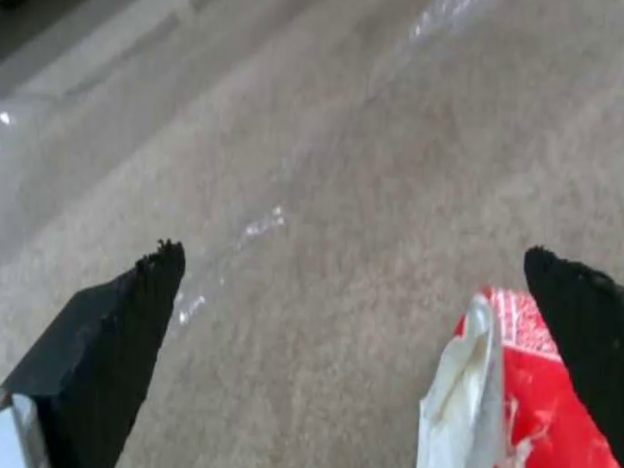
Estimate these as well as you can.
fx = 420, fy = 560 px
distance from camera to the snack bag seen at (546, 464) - 6.7 inches
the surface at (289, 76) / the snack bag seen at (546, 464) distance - 13.3 inches
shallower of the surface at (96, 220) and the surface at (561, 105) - The surface at (561, 105)
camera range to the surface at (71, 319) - 3.3 inches
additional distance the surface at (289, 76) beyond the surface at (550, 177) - 6.3 inches
